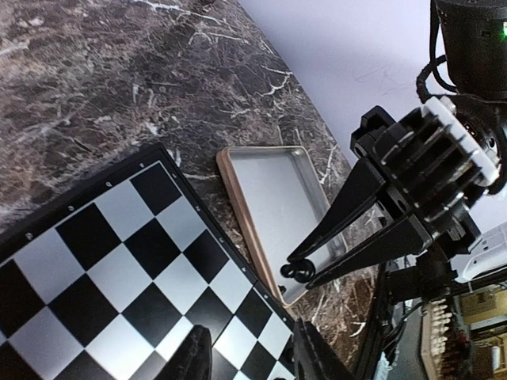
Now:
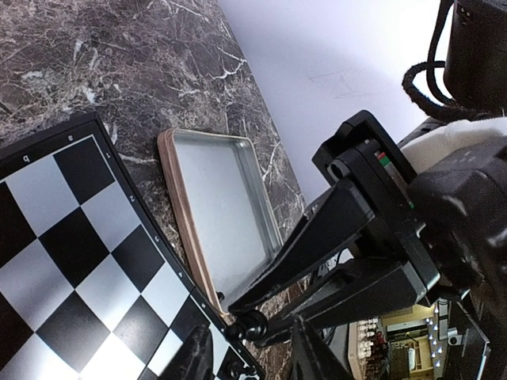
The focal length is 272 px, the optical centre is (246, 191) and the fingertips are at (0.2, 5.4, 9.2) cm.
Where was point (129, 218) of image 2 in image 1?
[196, 224]
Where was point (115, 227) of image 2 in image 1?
[185, 232]
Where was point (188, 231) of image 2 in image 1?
[250, 233]
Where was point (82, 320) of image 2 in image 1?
[159, 305]
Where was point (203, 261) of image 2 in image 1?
[265, 259]
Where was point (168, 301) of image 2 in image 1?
[233, 292]
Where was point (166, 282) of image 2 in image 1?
[231, 275]
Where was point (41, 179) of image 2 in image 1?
[122, 198]
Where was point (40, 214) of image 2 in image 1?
[123, 225]
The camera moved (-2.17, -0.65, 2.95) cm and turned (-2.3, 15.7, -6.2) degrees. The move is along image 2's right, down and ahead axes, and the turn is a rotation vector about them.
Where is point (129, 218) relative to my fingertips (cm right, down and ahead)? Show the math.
Match in image 1: (196, 224)
Lens distortion: too large to triangulate
Depth: about 15.8 cm
Right of the camera: about -7.3 cm
Down from the camera: about 1.7 cm
Offset = (right, down, depth) - fingertips = (-7.3, 1.7, 15.8) - (0.2, 5.4, 9.2) = (-7.5, -3.7, 6.6) cm
Between the fingers? no
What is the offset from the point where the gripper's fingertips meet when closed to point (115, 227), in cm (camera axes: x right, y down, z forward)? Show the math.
Match in image 1: (185, 232)
Lens distortion: too large to triangulate
Depth: about 14.6 cm
Right of the camera: about -7.7 cm
Down from the camera: about 2.1 cm
Offset = (right, down, depth) - fingertips = (-7.7, 2.1, 14.6) - (0.2, 5.4, 9.2) = (-7.9, -3.3, 5.4) cm
Between the fingers? no
